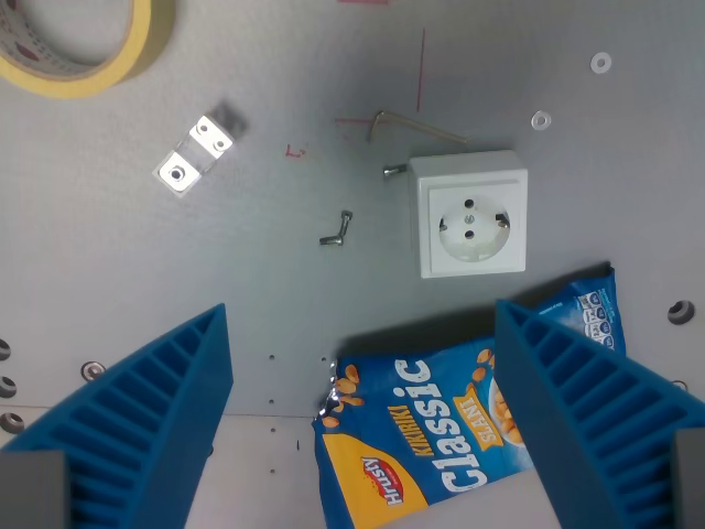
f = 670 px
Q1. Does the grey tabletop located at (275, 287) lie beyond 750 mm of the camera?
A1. no

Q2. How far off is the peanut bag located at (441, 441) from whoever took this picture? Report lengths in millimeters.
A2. 443

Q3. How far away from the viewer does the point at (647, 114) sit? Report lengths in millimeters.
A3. 404

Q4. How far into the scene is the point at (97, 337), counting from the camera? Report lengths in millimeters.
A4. 460

